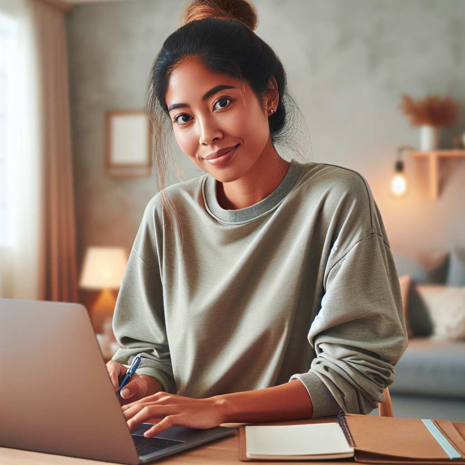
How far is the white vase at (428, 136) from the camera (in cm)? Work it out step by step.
Endpoints: (429, 125), (429, 150)
Actual size ≈ 17.3 cm
Size in pixels = 150 - 125 = 25 px
Focal length ≈ 510 px
Distance = focal length * actual size / size in pixels = 510 * 17.3 / 25 = 352.9 cm
